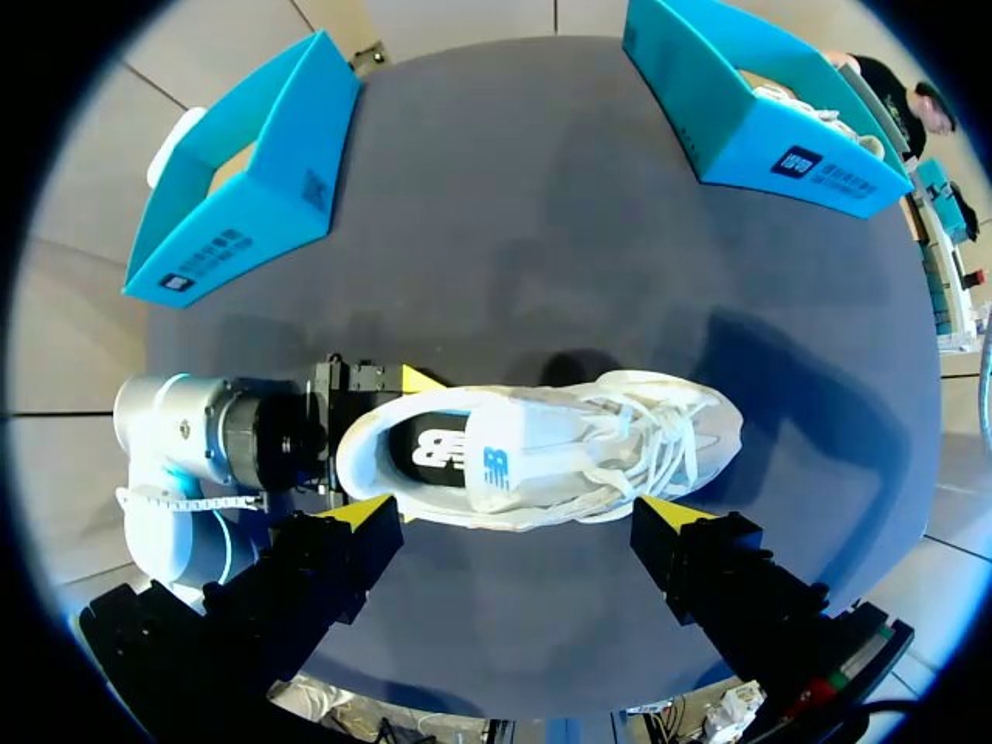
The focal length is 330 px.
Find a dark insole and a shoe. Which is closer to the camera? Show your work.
Dark insole: pixel (425, 442), depth: about 23.1 cm
Shoe: pixel (490, 458), depth: about 17.6 cm
Comparison: 17.6 < 23.1
Closer to the camera: shoe
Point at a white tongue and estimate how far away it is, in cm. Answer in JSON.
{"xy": [529, 456], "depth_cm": 18.1}
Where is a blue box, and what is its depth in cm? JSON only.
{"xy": [749, 151], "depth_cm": 19.0}
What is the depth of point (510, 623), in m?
0.267
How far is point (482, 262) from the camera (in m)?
0.278
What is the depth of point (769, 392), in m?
0.252
